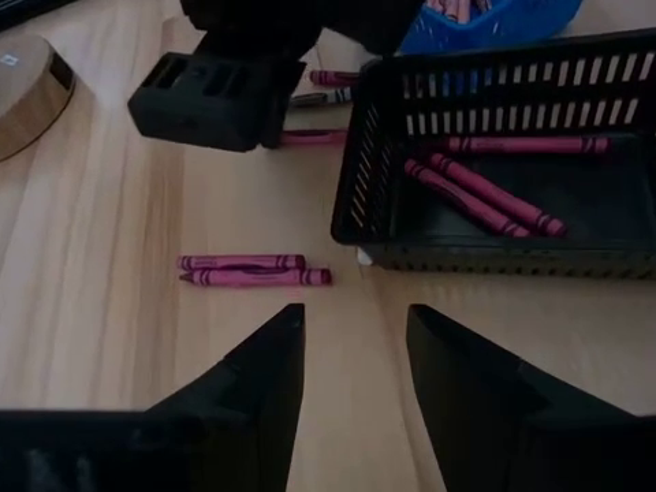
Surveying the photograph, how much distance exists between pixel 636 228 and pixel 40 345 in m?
0.335

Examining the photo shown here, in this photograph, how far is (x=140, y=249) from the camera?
0.286m

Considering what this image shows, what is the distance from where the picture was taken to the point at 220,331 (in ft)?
0.787

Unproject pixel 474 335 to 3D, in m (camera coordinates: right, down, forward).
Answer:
(0.029, 0.018, 0.087)

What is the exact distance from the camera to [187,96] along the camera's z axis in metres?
0.170

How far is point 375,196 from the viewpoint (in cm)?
23.3

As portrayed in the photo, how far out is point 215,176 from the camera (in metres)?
0.301

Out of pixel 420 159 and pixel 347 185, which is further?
pixel 420 159

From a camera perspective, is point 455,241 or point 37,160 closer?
point 455,241

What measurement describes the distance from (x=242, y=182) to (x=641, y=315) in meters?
0.228

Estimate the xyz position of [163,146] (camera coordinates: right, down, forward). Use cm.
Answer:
(-12.4, -7.5, 33.2)

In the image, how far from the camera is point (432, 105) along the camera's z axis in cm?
24.9

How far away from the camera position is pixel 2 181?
367mm

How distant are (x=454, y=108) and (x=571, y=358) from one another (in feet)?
0.464

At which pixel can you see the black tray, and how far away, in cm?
[522, 151], 24.3 cm

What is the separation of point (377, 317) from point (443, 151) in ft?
0.355

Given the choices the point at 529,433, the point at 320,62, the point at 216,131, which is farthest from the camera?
the point at 320,62

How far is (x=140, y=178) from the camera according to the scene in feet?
1.056
